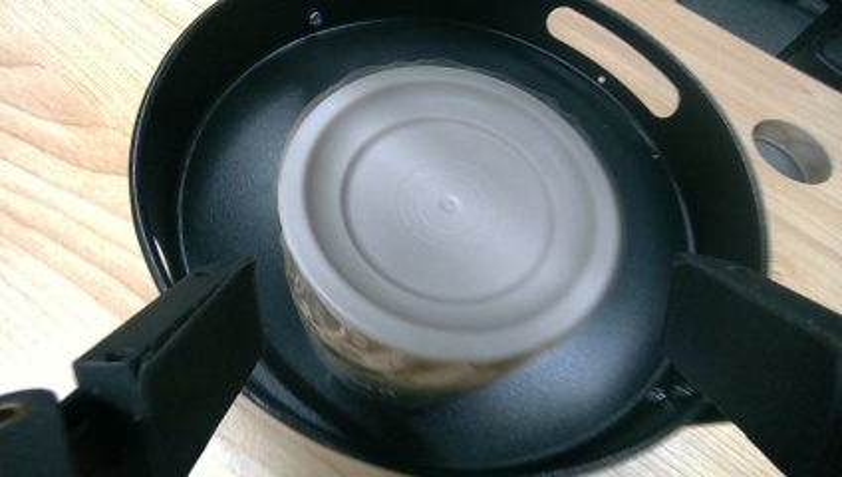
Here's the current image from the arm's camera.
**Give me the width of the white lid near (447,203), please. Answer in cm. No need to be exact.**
Approx. 8 cm

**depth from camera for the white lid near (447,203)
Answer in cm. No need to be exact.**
Approx. 11 cm

